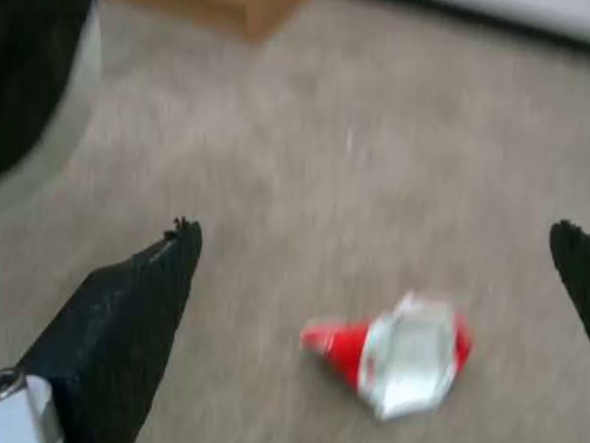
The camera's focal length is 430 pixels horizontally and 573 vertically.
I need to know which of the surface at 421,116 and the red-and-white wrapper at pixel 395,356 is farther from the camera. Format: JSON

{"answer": "surface at 421,116"}

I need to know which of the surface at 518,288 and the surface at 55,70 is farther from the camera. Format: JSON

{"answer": "surface at 518,288"}

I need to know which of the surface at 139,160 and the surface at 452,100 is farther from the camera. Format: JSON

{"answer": "surface at 452,100"}

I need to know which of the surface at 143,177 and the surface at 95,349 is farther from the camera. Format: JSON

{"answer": "surface at 143,177"}

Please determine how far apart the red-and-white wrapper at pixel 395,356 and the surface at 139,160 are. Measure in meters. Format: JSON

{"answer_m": 0.413}

